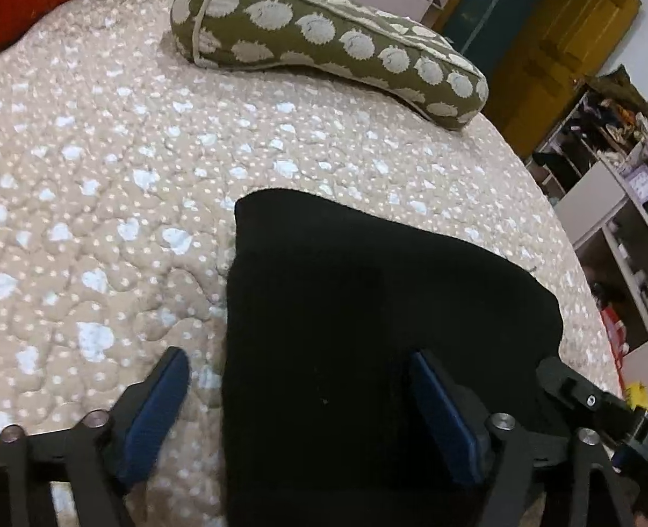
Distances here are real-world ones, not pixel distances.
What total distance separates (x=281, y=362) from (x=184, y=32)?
32.5 cm

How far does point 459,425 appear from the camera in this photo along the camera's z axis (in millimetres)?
75

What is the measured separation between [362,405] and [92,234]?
0.144 metres

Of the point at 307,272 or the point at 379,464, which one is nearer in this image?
the point at 379,464

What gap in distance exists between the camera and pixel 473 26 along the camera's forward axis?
7.467 feet

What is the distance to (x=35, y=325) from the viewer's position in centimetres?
9.8

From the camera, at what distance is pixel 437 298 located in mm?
150

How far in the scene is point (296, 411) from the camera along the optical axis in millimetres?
109

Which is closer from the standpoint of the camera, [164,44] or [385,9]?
[164,44]

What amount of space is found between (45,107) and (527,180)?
2.066 feet

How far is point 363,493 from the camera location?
0.096m

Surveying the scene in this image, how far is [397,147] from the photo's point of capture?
0.317 meters

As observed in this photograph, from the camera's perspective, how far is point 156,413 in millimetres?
77

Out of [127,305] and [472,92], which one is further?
[472,92]

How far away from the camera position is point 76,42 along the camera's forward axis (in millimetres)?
231

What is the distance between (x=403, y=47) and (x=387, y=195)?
213mm

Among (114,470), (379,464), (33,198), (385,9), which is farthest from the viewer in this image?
(385,9)

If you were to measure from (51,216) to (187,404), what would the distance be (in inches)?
4.65

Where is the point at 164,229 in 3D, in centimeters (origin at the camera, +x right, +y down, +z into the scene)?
(-7.9, -1.7, 15.0)

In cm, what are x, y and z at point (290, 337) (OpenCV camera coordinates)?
(-1.3, 2.8, 12.3)

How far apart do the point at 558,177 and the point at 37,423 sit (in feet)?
7.962

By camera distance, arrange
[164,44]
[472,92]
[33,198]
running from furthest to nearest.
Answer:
[472,92], [164,44], [33,198]

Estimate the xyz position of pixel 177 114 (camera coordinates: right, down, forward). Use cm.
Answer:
(-10.7, -11.2, 21.2)
